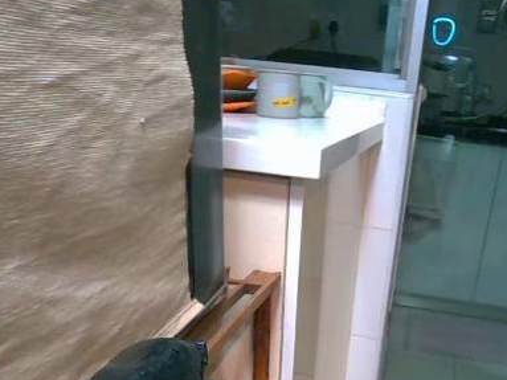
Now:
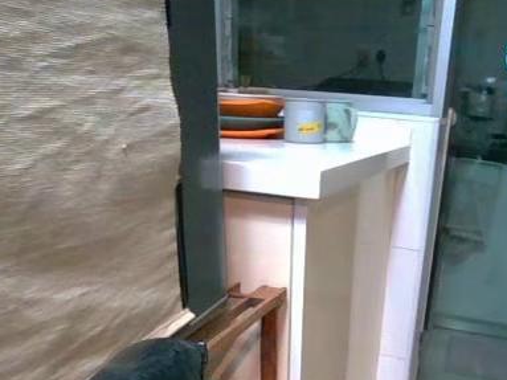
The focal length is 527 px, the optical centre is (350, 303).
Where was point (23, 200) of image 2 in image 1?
[46, 183]
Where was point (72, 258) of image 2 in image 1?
[92, 249]
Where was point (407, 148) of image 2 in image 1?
[381, 125]
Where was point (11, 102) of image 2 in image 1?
[32, 66]
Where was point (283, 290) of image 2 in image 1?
[278, 275]
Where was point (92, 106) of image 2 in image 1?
[111, 73]
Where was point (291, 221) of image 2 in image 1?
[287, 202]
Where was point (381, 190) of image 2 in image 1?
[355, 168]
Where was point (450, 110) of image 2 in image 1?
[421, 86]
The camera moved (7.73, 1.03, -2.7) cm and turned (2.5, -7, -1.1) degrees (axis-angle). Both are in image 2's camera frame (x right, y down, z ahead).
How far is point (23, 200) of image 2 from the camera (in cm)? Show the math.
Same point in image 1: (46, 183)
Lens distortion: small
Without the rotation = (46, 183) rotated by (-2.5, 7, 1.1) degrees = (131, 208)
Shift in x = 131 - 23 = 108 px
Pixels from centre = 131 - 350 = -219 px
Depth = (focal length * move right - pixels from centre * move ahead) / shift = (527 * 7.73 - (-219) * (-2.7)) / 108 = (4073.71 - 591.3) / 108 = 3482.41 / 108 = 32.2 cm
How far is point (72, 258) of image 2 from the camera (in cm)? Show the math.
Same point in image 1: (92, 249)
Lens distortion: small
Without the rotation = (92, 249) rotated by (-2.5, 7, 1.1) degrees = (169, 270)
Shift in x = 169 - 72 = 97 px
Pixels from centre = 169 - 350 = -181 px
Depth = (focal length * move right - pixels from centre * move ahead) / shift = (527 * 7.73 - (-181) * (-2.7)) / 97 = (4073.71 - 488.7) / 97 = 3585.01 / 97 = 37.0 cm
